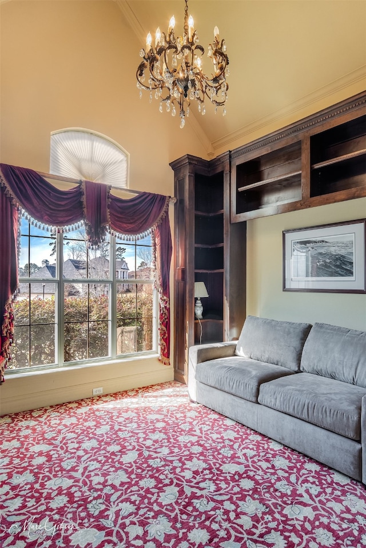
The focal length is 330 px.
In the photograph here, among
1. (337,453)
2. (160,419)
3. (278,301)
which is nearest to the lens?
(337,453)

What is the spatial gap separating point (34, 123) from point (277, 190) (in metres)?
2.89

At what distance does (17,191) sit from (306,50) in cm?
328

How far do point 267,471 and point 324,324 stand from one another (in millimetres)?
1523

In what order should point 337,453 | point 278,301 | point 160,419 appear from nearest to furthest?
1. point 337,453
2. point 160,419
3. point 278,301

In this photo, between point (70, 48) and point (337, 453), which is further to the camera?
point (70, 48)

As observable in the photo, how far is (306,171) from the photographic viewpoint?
3383mm

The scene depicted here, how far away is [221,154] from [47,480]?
391 cm

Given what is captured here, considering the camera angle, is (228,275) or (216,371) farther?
(228,275)

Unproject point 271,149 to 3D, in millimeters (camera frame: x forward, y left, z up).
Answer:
(3807, -1005, 1419)

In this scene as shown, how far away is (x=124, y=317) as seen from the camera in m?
4.36

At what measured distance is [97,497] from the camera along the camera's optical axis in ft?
7.08

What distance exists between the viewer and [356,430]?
2301mm

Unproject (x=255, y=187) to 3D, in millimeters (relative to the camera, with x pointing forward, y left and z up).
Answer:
(4105, -888, 1067)

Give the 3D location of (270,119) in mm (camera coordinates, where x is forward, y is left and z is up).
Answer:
(4172, -1095, 1933)

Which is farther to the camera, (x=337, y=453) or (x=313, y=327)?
(x=313, y=327)

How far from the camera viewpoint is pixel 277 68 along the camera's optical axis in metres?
3.73

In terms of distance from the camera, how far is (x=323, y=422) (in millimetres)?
2484

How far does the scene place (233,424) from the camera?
10.7 ft

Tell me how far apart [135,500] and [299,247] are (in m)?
2.97

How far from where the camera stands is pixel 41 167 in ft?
12.2

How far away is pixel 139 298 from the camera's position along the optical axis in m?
4.50

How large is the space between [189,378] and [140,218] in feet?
6.72
